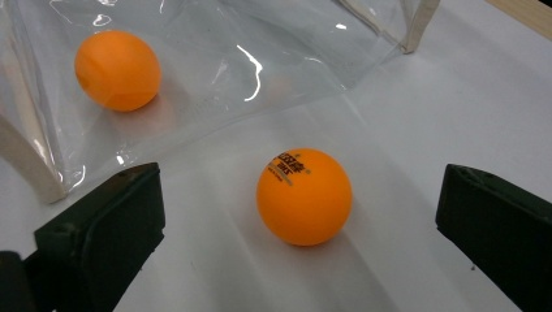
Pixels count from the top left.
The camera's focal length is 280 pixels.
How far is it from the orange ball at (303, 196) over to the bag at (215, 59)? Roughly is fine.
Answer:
about 5in
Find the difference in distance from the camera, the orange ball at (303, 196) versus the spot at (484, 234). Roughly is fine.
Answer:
about 1in
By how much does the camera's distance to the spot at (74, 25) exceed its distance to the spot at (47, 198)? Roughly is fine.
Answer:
about 3in
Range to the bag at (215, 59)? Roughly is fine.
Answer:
about 7in
